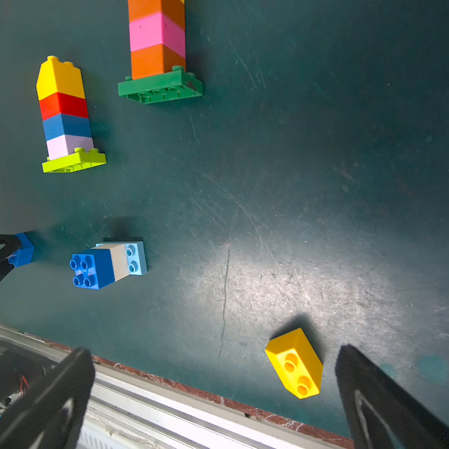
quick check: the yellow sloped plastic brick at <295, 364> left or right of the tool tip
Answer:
I'm going with right.
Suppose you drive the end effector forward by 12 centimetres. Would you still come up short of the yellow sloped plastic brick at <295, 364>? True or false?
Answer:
false
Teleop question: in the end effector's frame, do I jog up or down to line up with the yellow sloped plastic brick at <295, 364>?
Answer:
It's down.
